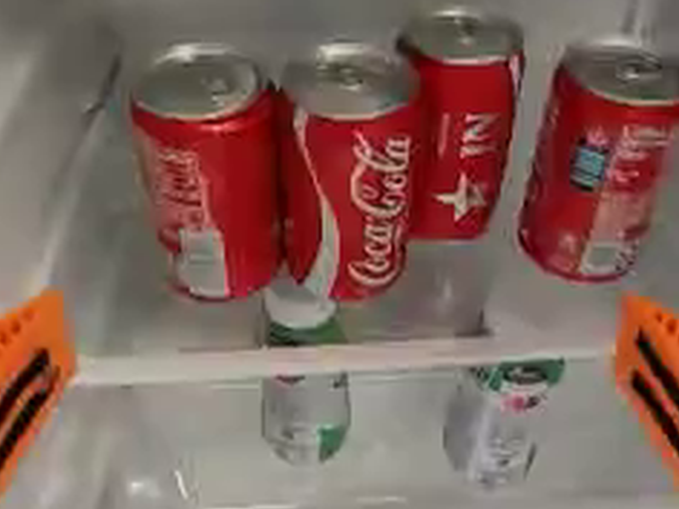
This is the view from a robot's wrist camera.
Side to side, the width of the red Coca-Cola can seen at x=352, y=119 is about 0.057m.
Taking its longest dimension, the red Coca-Cola can seen at x=352, y=119 measures about 0.112m.
The camera depth at the red Coca-Cola can seen at x=352, y=119 is 0.263m.
